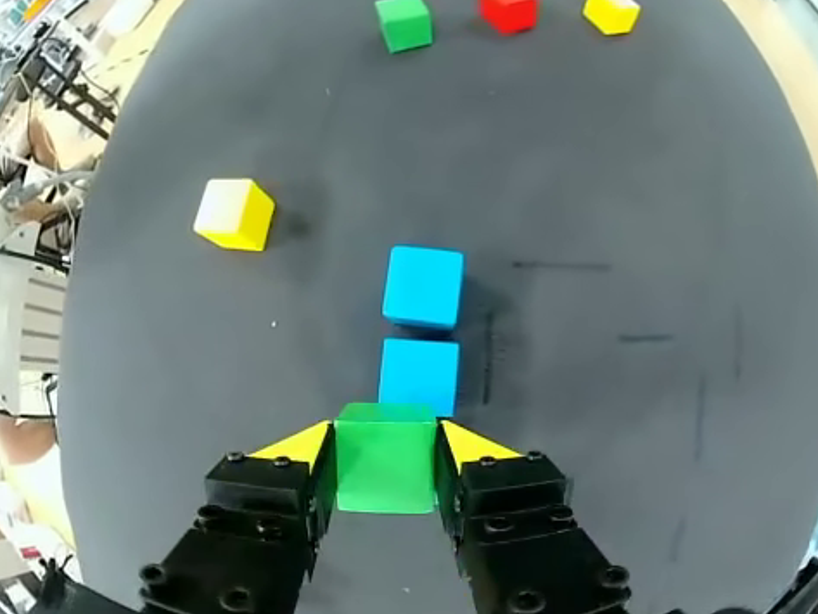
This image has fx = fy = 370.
Which way would a fan aimed from the red cube @ x=509, y=4 at the yellow cube @ x=236, y=210 push the air, left or right as seen by the camera? Answer: left
Suppose the green cube @ x=405, y=12 stays put and the yellow cube @ x=236, y=210 gets nudged away from it. Seen from the camera, does the yellow cube @ x=236, y=210 slide left or right? Answer: left
In a y-up frame laid over the photo, is the y component of the offset vector from the green cube @ x=405, y=12 toward the blue cube @ x=424, y=275 negative or positive? Answer: negative
